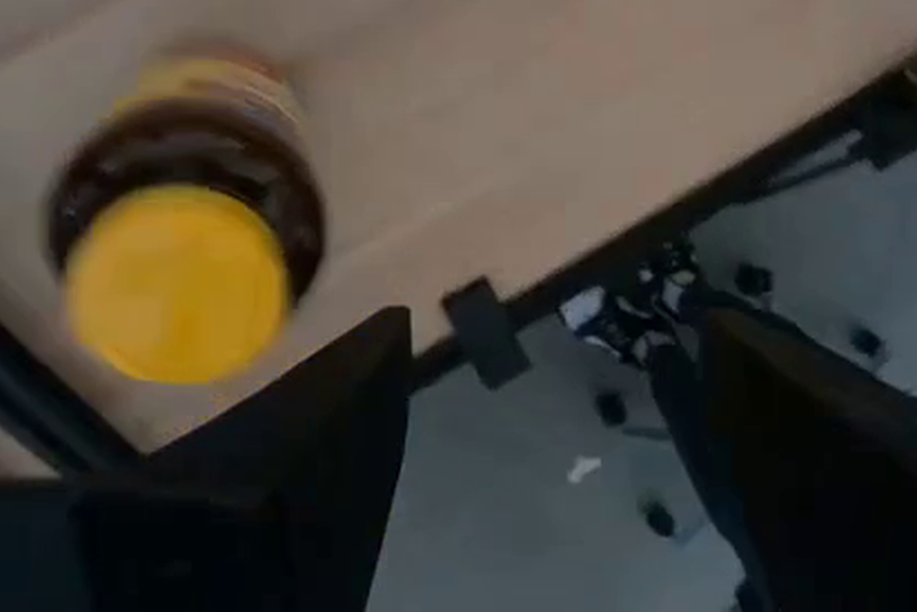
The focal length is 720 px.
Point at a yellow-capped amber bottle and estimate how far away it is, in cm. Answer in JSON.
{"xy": [183, 248], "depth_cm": 16.1}
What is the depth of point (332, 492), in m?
0.07
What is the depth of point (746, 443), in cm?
9.0
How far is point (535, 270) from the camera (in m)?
0.35
